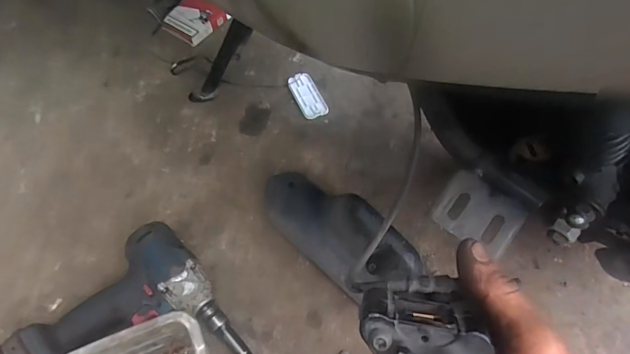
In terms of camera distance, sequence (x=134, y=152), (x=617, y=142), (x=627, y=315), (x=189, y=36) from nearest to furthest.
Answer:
1. (x=617, y=142)
2. (x=627, y=315)
3. (x=134, y=152)
4. (x=189, y=36)

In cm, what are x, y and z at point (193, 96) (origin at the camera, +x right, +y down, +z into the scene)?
(-20.7, -13.7, 64.8)

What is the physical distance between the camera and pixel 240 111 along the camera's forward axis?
63.7 centimetres

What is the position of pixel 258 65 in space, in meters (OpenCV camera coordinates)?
(-0.101, -0.198, 0.680)

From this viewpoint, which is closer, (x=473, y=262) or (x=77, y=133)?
(x=473, y=262)

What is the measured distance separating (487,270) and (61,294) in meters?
0.526

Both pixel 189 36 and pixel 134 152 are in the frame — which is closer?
pixel 134 152

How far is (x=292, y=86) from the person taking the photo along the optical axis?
2.153 ft

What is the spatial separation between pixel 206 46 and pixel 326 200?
0.404 meters

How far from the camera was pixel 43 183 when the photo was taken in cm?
57.8

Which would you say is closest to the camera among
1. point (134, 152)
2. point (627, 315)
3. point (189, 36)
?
point (627, 315)

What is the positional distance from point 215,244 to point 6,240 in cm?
29.6

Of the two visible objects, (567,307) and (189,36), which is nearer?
(567,307)

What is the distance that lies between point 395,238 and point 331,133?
0.253 metres

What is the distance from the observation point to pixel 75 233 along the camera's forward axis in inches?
21.31

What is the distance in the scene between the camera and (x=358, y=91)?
0.656 metres

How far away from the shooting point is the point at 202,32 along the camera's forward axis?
0.711 meters

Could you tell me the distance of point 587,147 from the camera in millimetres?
345

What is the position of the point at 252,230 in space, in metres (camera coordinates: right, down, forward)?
(-0.086, 0.074, 0.530)

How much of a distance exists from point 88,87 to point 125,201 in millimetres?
254

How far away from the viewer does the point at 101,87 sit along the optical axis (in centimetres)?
67.0

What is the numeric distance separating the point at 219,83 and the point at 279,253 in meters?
0.317

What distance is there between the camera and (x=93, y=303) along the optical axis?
439 millimetres
